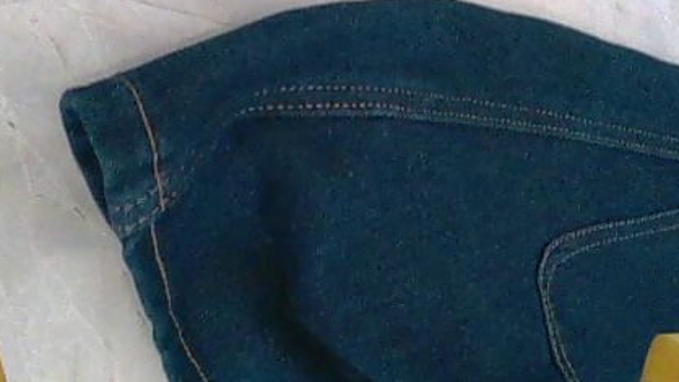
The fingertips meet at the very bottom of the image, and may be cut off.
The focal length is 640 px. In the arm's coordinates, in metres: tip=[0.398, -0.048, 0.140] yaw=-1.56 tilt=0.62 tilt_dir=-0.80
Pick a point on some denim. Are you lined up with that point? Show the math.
Denim: at (415, 225)
Spot straight below the gripper: (148, 232)
Offset right in the image: about 0.097 m
Offset up in the image: about -0.006 m
Image right, in the arm's axes = (cos(yaw), sin(yaw)) = (cos(-1.56), sin(-1.56)) = (0.011, -1.000)
Image up, in the arm's axes = (-sin(yaw), cos(yaw)) = (1.000, 0.011)
Move = offset right * image right + offset up * image up = 0.097 * (0.011, -1.000) + (-0.006) * (1.000, 0.011) = (-0.005, -0.097) m
Target = tip + move = (0.398, -0.048) + (-0.005, -0.097) = (0.393, -0.145) m
Distance to move = sqrt((-0.005)^2 + (-0.097)^2) = 0.097 m
Lined up (within 0.02 m)? 0.097 >= 0.02, so no
